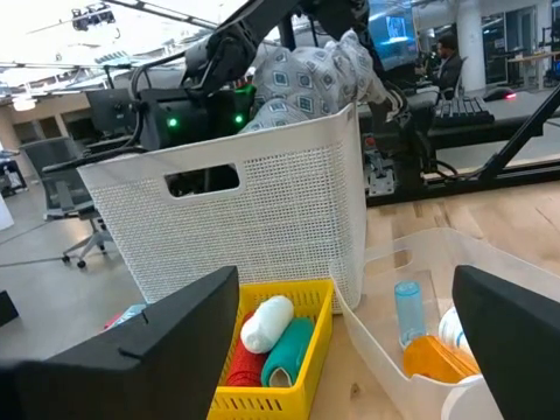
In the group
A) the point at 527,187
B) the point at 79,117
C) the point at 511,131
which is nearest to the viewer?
the point at 527,187

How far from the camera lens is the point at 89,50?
4583 mm

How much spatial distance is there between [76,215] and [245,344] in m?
3.618

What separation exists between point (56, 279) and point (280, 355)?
3525mm

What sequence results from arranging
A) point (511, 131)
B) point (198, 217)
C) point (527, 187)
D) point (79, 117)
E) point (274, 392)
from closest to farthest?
point (274, 392) < point (198, 217) < point (527, 187) < point (511, 131) < point (79, 117)

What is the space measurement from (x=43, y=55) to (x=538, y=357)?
563.8 centimetres

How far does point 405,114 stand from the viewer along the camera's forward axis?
0.673 metres

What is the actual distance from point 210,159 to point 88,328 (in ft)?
7.792

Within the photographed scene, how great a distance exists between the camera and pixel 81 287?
2.996 meters

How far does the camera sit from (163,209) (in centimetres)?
41.1

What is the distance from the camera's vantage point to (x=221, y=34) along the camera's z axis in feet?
1.443

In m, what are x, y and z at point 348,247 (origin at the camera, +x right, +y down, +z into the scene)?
(0.070, 0.039, 0.382)

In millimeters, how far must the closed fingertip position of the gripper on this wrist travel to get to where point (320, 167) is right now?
253

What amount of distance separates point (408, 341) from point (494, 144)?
2.791 ft

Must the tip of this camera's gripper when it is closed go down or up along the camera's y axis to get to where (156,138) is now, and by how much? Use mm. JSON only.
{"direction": "up", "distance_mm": 96}

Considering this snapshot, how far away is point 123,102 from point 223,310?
161.93 inches

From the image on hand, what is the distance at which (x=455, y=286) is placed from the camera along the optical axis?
0.103 m

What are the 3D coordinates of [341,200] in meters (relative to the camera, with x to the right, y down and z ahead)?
(0.060, -0.010, 0.365)

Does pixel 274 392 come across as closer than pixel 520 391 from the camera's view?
No

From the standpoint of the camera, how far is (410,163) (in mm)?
704

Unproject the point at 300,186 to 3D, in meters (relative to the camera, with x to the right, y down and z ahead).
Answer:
(0.020, -0.023, 0.365)

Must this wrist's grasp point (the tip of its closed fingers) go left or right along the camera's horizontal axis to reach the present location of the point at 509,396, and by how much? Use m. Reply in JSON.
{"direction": "right", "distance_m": 0.030}

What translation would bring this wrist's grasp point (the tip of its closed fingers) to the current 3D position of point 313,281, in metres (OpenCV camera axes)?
(0.015, 0.054, 0.283)

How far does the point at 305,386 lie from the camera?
0.274 metres

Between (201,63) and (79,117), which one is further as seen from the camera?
(79,117)

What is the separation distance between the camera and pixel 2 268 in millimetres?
3884
